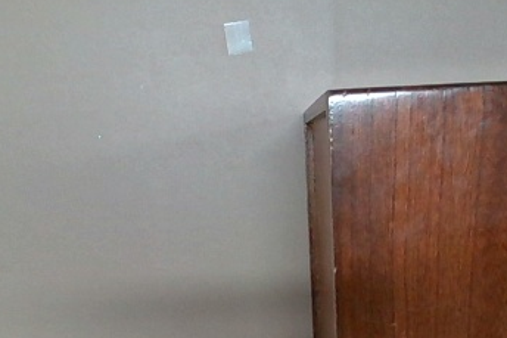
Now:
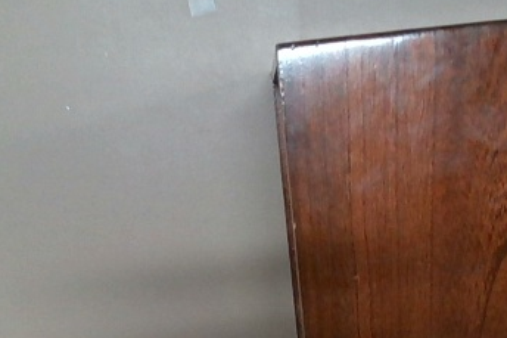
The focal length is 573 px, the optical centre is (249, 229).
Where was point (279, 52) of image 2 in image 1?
[330, 98]
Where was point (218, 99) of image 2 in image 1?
[250, 137]
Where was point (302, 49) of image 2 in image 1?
[353, 96]
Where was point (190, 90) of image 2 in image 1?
[223, 126]
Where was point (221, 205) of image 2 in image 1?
[246, 242]
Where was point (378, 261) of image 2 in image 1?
[416, 310]
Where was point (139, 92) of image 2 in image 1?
[171, 125]
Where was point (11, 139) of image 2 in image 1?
[40, 164]
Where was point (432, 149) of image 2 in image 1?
[475, 201]
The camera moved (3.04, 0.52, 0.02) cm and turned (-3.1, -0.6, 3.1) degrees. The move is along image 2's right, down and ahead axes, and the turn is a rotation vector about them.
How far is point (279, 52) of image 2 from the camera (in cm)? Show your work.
Same point in image 1: (330, 98)
Lens distortion: small
Without the rotation = (330, 98) rotated by (3.1, 0.6, -3.1) degrees = (329, 60)
Shift in x = 329 - 279 = 50 px
Pixels from centre = 329 - 249 = 80 px
Depth = (focal length * move right - pixels from centre * move ahead) / shift = (573 * 3.04 - 80 * 0.02) / 50 = (1741.92 - 1.6) / 50 = 1740.32 / 50 = 34.8 cm
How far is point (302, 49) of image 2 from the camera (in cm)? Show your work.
Same point in image 1: (353, 96)
Lens distortion: small
Without the rotation = (353, 96) rotated by (3.1, 0.6, -3.1) degrees = (352, 57)
Shift in x = 352 - 302 = 50 px
Pixels from centre = 352 - 249 = 103 px
Depth = (focal length * move right - pixels from centre * move ahead) / shift = (573 * 3.04 - 103 * 0.02) / 50 = (1741.92 - 2.06) / 50 = 1739.86 / 50 = 34.8 cm
